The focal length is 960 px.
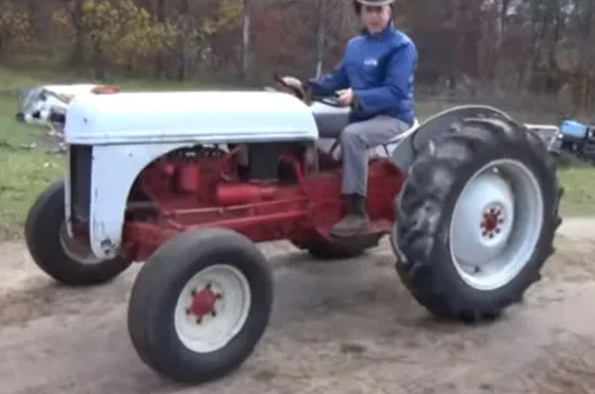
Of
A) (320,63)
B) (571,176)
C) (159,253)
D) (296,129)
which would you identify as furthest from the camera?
(320,63)

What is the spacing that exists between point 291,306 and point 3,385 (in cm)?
187

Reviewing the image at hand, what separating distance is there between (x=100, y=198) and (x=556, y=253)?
4.02m

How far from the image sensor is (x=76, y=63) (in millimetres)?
20426

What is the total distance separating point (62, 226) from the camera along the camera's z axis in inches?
213

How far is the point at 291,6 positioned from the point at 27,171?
18.9 meters

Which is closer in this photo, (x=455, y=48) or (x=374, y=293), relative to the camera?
(x=374, y=293)

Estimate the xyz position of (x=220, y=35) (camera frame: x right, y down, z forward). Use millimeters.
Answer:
(-2246, -4698, 27876)

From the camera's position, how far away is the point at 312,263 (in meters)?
6.49

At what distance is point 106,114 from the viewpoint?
4.32 metres

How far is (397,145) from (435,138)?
25 centimetres

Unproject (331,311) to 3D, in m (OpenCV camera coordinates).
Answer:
(0.19, 0.65, 5.43)

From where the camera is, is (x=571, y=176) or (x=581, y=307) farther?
(x=571, y=176)

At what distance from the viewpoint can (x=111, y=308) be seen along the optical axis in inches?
206

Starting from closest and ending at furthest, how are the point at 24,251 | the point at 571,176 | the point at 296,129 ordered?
the point at 296,129 → the point at 24,251 → the point at 571,176

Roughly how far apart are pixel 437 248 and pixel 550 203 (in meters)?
1.06

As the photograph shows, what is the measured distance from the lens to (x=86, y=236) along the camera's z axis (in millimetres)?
4706

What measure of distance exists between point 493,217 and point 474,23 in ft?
83.2

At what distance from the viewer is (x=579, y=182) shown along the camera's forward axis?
11.8 meters

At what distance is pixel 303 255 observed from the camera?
6.68 m

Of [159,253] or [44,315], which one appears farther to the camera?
[44,315]

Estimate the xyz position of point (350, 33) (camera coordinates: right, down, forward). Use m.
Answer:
(1.45, -4.46, 25.95)

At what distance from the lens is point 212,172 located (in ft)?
16.1
